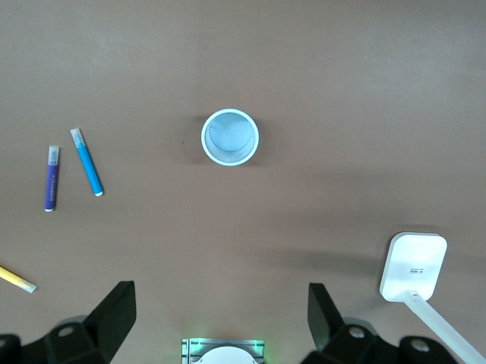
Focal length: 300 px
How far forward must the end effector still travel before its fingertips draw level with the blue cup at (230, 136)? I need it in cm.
40.7 cm.
